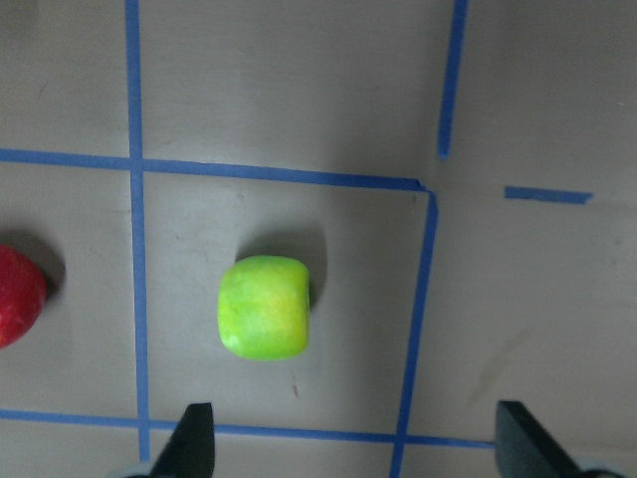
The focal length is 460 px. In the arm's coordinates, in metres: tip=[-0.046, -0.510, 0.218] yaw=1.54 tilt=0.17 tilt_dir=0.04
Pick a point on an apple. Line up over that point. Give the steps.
Apple: at (264, 289)
Going straight down, the gripper lands at: (332, 235)
Gap right in the image: about -0.051 m
Gap up in the image: about -0.022 m
Image right, in the arm's axes = (cos(yaw), sin(yaw)) = (cos(1.54), sin(1.54)) = (0.031, 1.000)
Image up, in the arm's axes = (-sin(yaw), cos(yaw)) = (-1.000, 0.031)
Move = gap right * image right + gap up * image up = -0.051 * (0.031, 1.000) + (-0.022) * (-1.000, 0.031) = (0.020, -0.052) m
Target = tip + move = (-0.046, -0.510) + (0.020, -0.052) = (-0.026, -0.562) m
Length of the move = sqrt(0.020^2 + (-0.052)^2) = 0.056 m
Lined up already (within 0.02 m)? 0.056 >= 0.02, so no
